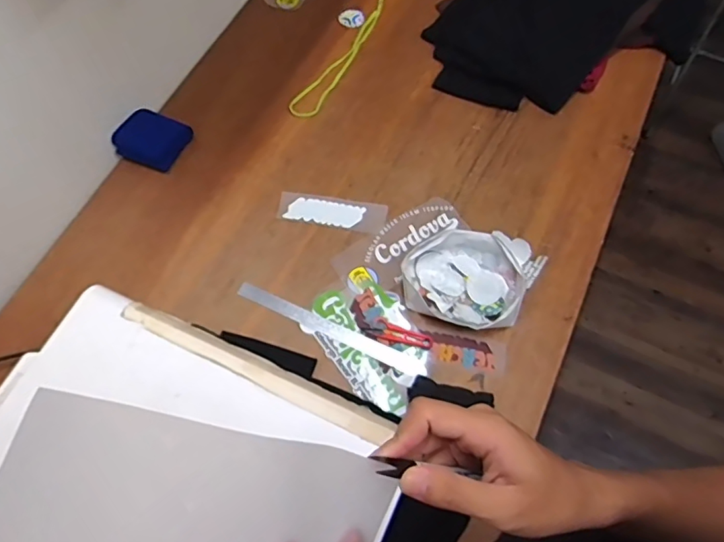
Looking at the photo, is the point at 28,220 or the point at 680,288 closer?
the point at 28,220

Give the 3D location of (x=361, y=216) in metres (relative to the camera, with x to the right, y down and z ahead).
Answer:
(0.000, -0.099, 0.973)

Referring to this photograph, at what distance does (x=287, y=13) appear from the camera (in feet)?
3.975

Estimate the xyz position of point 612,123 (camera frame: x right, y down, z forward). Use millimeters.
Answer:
(491, -288, 1033)

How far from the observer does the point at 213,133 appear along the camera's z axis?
42.22 inches

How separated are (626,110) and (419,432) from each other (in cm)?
97.8

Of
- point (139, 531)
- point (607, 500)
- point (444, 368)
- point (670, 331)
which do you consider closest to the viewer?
point (139, 531)

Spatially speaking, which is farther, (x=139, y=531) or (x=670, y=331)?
(x=670, y=331)

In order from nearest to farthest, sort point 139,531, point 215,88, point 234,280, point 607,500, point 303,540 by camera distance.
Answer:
1. point 139,531
2. point 303,540
3. point 607,500
4. point 234,280
5. point 215,88

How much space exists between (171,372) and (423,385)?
0.371 metres

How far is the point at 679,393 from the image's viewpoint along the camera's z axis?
1.588 m

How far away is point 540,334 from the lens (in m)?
0.846

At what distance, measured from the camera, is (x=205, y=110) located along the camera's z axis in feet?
3.587

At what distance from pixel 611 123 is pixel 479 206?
0.327 metres

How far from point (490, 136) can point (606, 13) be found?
0.365 metres

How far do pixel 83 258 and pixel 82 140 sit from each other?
0.221m

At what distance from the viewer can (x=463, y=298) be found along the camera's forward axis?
876mm

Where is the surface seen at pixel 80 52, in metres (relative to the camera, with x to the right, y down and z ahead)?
(-0.500, -0.389, 0.960)

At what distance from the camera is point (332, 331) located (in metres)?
0.886

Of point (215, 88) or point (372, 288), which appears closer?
point (372, 288)

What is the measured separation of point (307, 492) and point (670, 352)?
1677mm

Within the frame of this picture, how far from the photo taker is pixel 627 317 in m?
1.676

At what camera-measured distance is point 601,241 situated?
92.3 centimetres
